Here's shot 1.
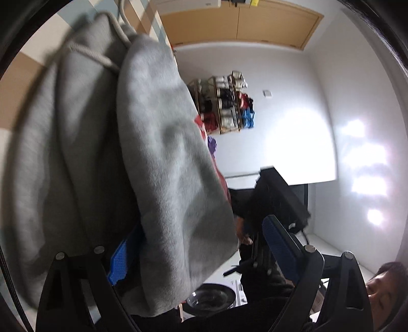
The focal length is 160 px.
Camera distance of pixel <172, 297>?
0.08 m
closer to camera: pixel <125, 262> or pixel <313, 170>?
pixel <125, 262>
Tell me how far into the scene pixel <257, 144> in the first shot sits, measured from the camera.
1.65 m
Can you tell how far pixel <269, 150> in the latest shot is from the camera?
1.64 m
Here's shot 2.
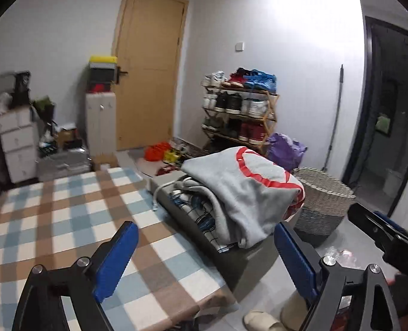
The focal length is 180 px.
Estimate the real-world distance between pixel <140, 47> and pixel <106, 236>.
2.01 m
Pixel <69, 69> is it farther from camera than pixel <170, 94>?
no
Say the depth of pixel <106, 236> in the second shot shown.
0.31 m
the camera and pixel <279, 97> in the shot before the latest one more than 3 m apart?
no
